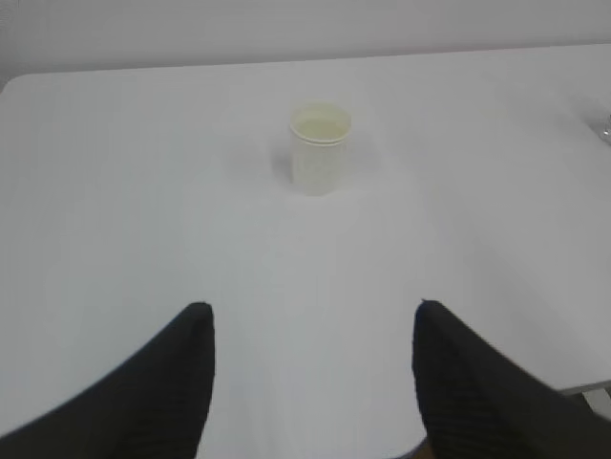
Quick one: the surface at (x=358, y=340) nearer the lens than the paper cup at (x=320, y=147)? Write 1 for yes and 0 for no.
1
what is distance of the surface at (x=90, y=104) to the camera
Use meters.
~0.641 meters
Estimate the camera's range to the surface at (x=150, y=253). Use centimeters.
~46.2 centimeters
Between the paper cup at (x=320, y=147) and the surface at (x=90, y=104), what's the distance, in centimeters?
~35.8 centimeters
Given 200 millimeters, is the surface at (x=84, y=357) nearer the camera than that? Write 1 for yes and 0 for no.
0
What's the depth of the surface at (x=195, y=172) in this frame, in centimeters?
~55.0 centimeters
